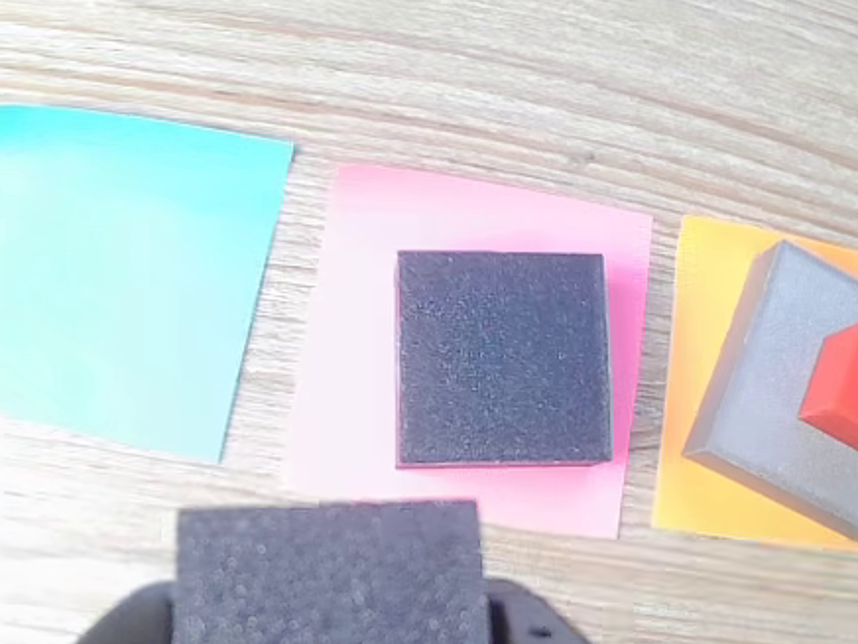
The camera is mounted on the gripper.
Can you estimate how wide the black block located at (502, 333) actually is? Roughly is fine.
Around 7 centimetres across.
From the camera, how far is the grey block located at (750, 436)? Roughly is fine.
Maybe 28 centimetres.
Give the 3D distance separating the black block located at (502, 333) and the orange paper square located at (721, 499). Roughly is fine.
That's roughly 10 centimetres.
